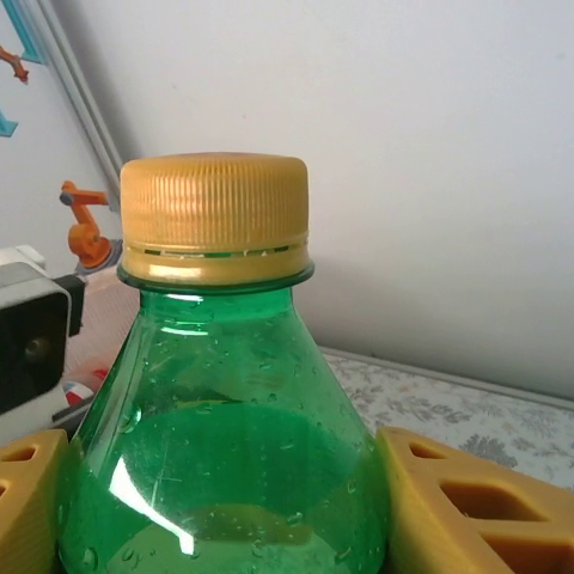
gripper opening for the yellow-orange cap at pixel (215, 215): 0.020 m.
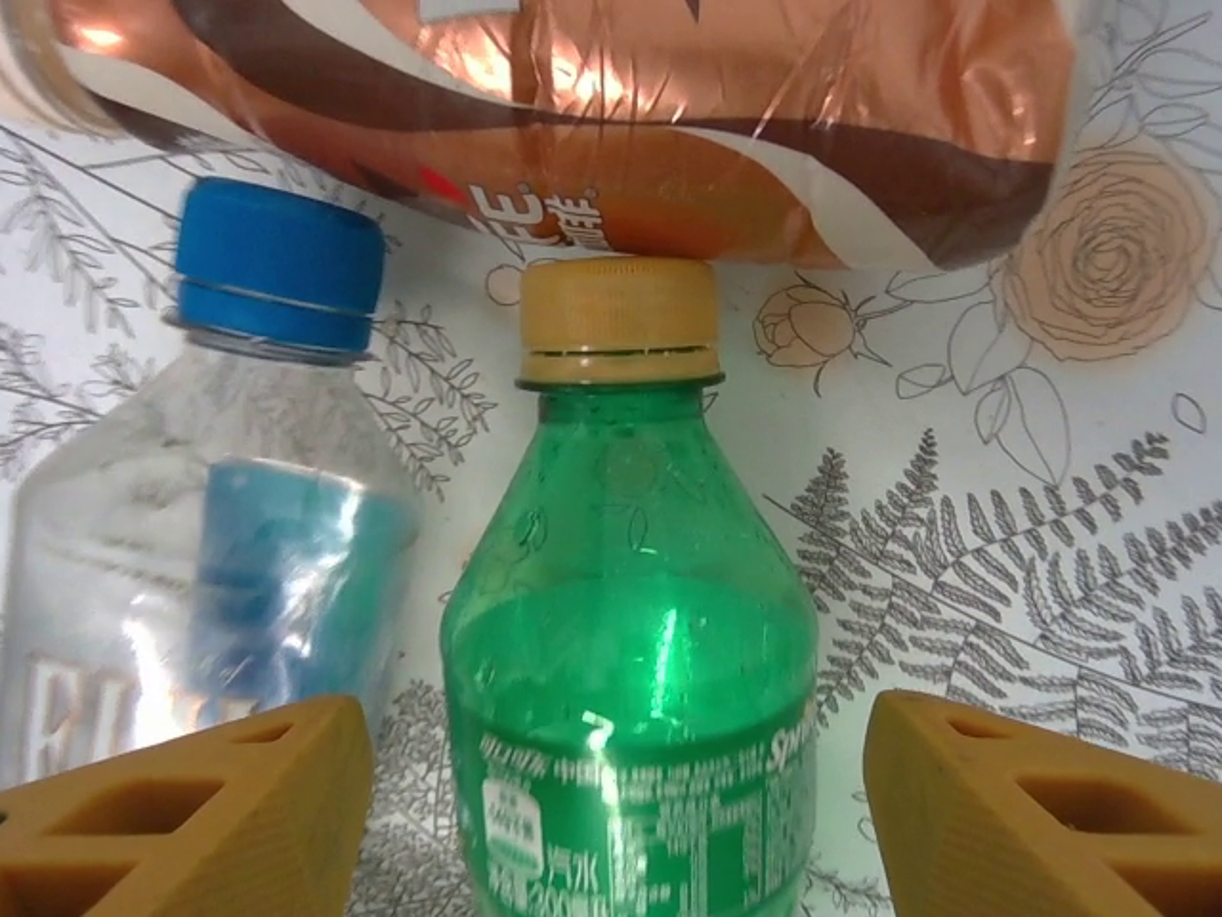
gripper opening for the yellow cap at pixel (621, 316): 0.018 m.
